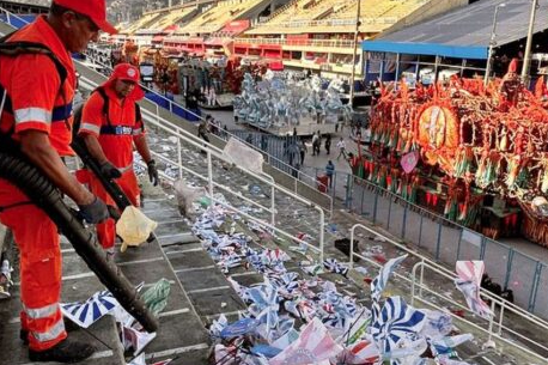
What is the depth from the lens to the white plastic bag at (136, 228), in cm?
321.3
